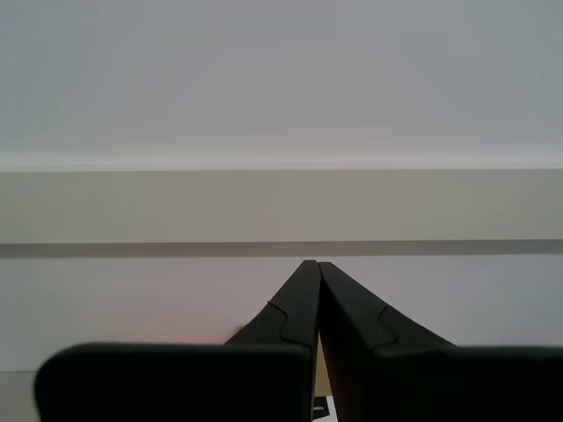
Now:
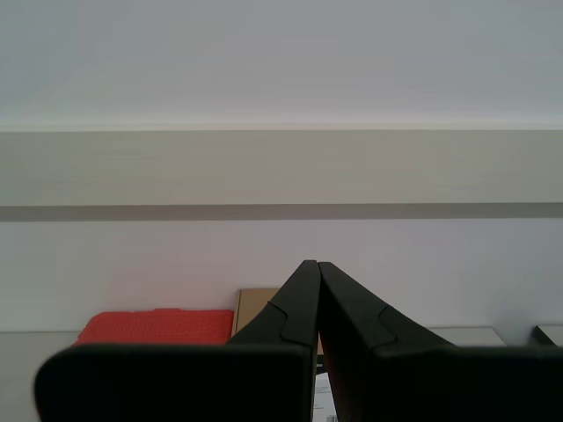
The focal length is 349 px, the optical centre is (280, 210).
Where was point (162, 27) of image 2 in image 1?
out of view
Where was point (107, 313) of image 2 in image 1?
out of view
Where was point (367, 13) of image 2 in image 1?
out of view
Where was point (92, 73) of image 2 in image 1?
out of view
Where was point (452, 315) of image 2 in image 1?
out of view
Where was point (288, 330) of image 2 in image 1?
on the gripper
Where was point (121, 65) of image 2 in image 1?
out of view
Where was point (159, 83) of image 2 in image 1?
out of view
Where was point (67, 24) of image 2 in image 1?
out of view
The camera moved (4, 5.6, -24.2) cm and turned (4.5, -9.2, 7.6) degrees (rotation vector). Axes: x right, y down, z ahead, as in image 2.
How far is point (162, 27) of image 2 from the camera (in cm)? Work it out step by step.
In image 1: out of view, so can't triangulate
Depth by eye ≈ 40.2 cm
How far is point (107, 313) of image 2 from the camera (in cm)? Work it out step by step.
In image 1: out of view, so can't triangulate
Depth by eye ≈ 54.1 cm
